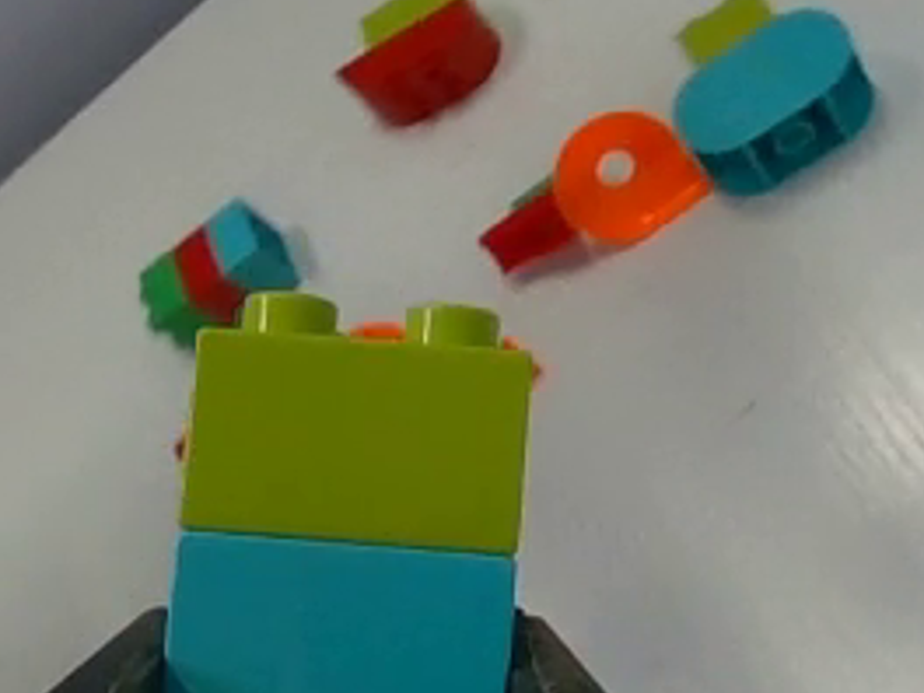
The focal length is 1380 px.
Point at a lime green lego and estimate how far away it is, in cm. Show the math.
Position in the image: (330, 439)
Opposite edges: (193, 408), (525, 433)
Span in pixels = √((525 - 193)² + (433 - 408)²) = 333 px
Actual span ≈ 3.0 cm
Distance from the camera = focal length × actual span / span in pixels = 1380 × 3.0 / 333 = 12.4 cm
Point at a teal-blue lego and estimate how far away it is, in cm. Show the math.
Position in the image: (351, 649)
Opposite edges: (170, 631), (508, 662)
Span in pixels = √((508 - 170)² + (662 - 631)²) = 339 px
Actual span ≈ 3.1 cm
Distance from the camera = focal length × actual span / span in pixels = 1380 × 3.1 / 339 = 12.6 cm
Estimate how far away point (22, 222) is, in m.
0.705
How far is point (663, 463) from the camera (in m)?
0.461
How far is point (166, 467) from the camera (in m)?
0.587
